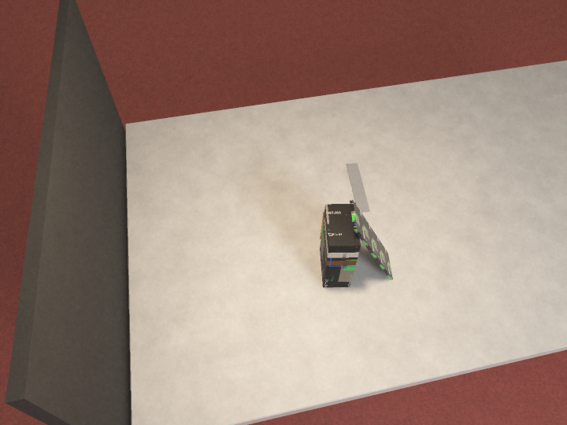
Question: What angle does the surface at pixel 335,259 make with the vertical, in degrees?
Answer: About 0 deg

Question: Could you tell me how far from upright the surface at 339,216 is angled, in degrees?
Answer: About 90 deg

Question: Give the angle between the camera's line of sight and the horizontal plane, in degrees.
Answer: About 54 deg

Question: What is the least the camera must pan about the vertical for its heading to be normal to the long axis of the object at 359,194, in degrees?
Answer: About 84 deg

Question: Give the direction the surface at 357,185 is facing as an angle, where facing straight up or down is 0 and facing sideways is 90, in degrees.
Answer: About 0 deg

